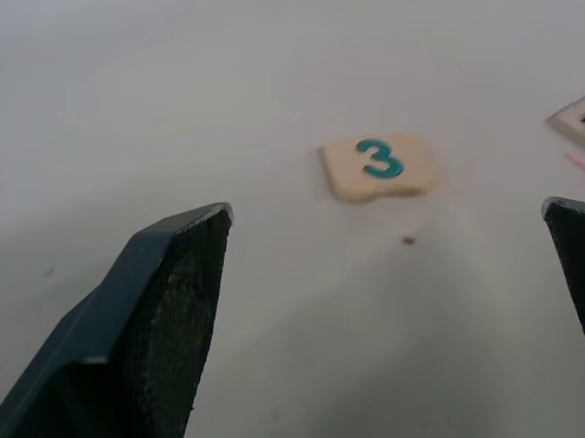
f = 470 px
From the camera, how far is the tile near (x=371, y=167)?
The depth is 16.1 cm.
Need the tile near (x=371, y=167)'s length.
I'd say 3.9 cm.
